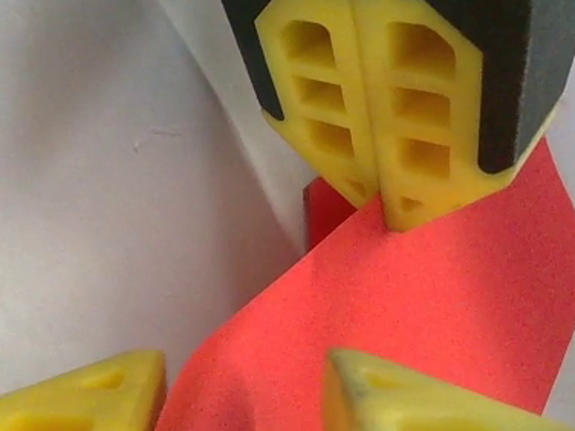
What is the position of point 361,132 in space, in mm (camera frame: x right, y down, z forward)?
(14, -16, 112)

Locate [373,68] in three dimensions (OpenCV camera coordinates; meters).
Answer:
(0.014, -0.024, 0.097)

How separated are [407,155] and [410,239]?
46 millimetres

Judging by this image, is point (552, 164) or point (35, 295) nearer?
point (35, 295)

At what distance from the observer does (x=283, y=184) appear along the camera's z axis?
0.161 meters

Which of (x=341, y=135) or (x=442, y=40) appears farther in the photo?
(x=341, y=135)

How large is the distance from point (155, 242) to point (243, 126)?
0.143 feet

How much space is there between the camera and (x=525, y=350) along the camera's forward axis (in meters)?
0.186

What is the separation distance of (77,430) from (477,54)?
0.236ft

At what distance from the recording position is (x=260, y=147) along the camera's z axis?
0.160 metres

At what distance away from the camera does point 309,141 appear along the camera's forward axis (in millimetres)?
124

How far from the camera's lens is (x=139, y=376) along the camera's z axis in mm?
81

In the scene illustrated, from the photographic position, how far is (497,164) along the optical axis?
0.100m

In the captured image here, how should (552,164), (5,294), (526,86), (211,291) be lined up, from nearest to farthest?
(526,86) < (5,294) < (211,291) < (552,164)

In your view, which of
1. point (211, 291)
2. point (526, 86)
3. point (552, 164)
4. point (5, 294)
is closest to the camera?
point (526, 86)

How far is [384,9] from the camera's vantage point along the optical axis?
86mm

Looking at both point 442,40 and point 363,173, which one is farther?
point 363,173

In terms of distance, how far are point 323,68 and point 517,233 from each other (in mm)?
119

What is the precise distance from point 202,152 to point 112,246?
35 millimetres

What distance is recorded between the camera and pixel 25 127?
122 millimetres

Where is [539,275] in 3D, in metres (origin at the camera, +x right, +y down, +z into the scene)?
(0.080, 0.019, 0.202)

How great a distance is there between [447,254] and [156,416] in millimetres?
102

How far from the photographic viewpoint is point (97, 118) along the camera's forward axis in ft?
0.437
